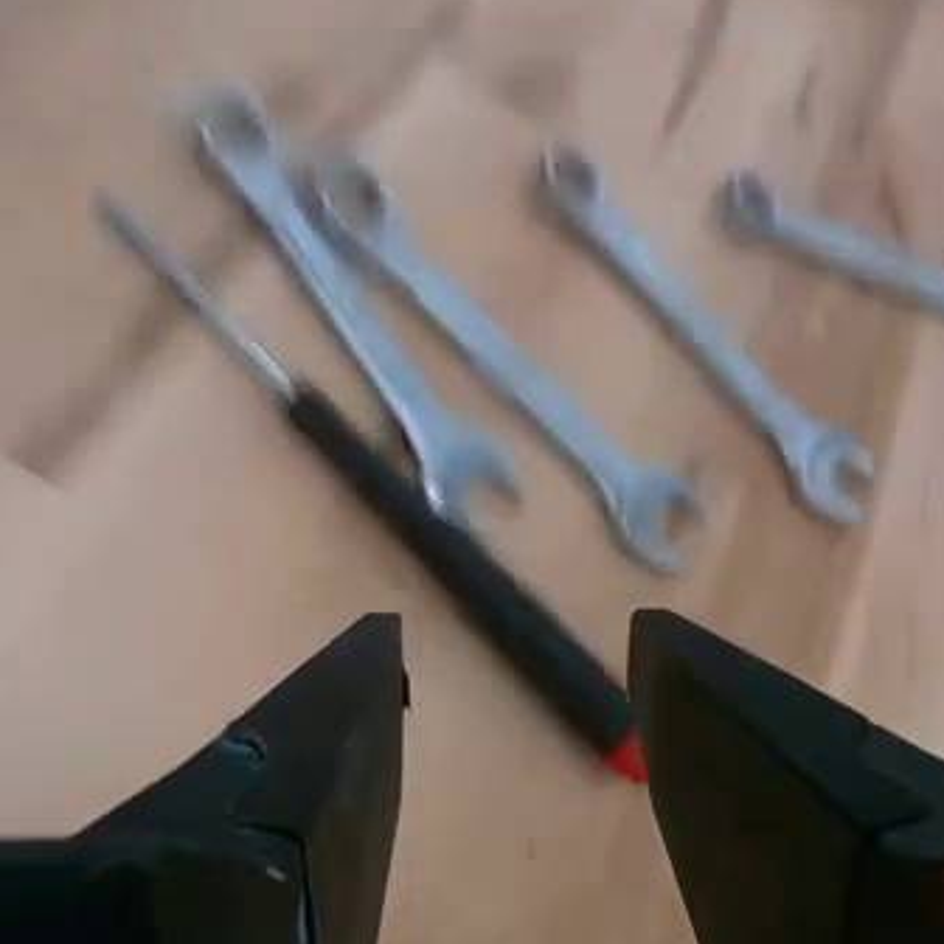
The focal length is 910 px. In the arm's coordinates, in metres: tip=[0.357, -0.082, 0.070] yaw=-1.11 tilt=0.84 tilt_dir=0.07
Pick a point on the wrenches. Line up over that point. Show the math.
Wrenches: at (479, 338)
Where the gripper would land: (331, 745)
Offset right in the picture ≈ 0.031 m
Offset up in the picture ≈ 0.096 m
Picture right, in the arm's axes = (cos(yaw), sin(yaw)) = (cos(-1.11), sin(-1.11)) = (0.445, -0.896)
Picture up, in the arm's axes = (-sin(yaw), cos(yaw)) = (0.896, 0.445)
Move = offset right × picture right + offset up × picture up = 0.031 × (0.445, -0.896) + 0.096 × (0.896, 0.445) = (0.100, 0.015) m
New position = tip + move = (0.357, -0.082) + (0.100, 0.015) = (0.457, -0.067) m
Length of the move = √(0.100² + 0.015²) = 0.101 m
Already lined up (within 0.02 m)? 0.101 ≥ 0.02, so no
